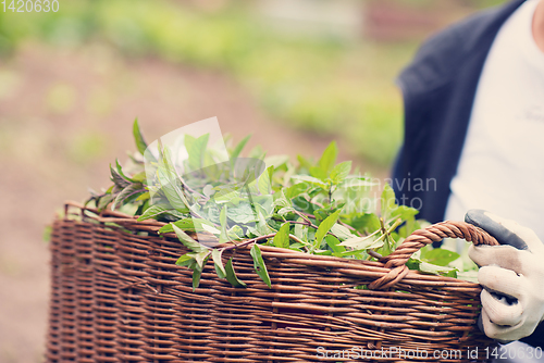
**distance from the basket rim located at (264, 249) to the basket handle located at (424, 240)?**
146mm

